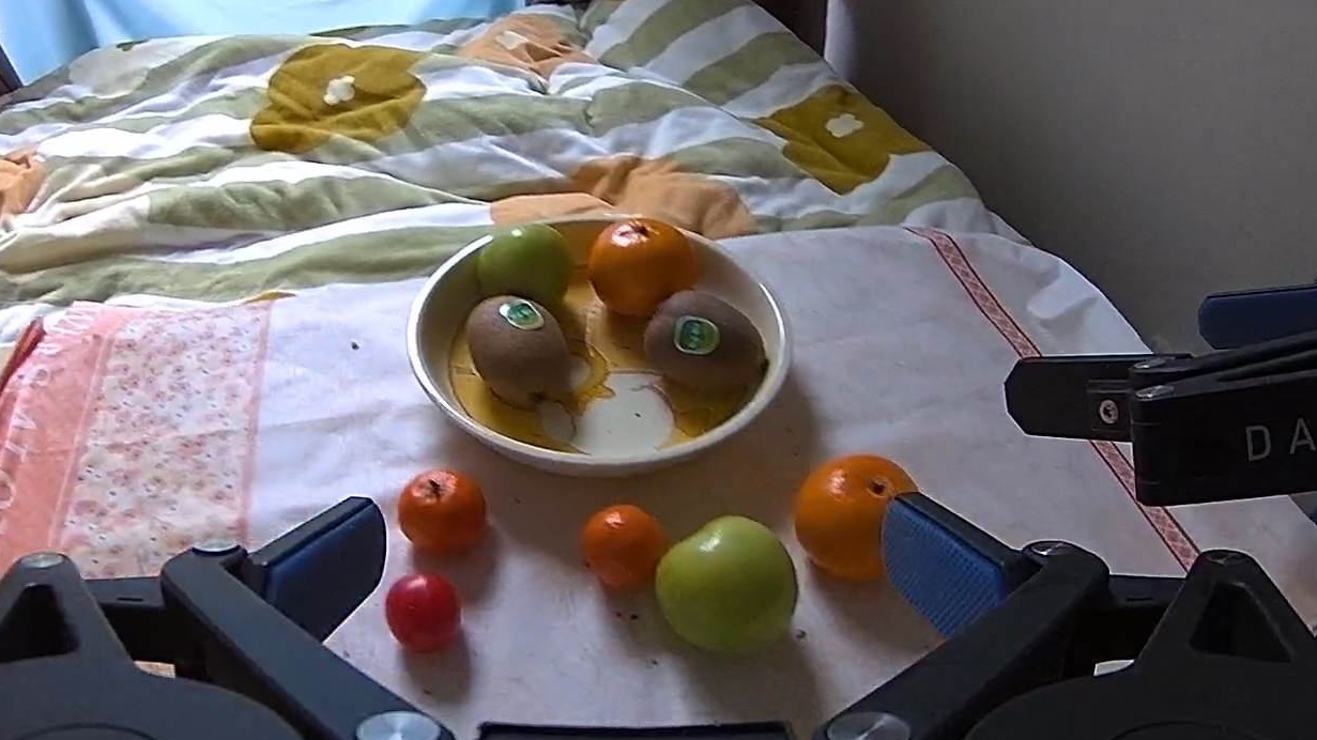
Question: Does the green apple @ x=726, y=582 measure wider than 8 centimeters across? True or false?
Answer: False

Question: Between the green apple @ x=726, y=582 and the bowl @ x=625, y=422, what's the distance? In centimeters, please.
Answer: 12.9 centimeters or so.

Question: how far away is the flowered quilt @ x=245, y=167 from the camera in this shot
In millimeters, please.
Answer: It's roughly 934 millimeters from the lens.

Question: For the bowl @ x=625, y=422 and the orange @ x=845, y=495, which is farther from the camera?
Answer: I think the bowl.

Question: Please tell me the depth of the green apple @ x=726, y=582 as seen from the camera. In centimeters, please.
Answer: Close to 29.2 centimeters.

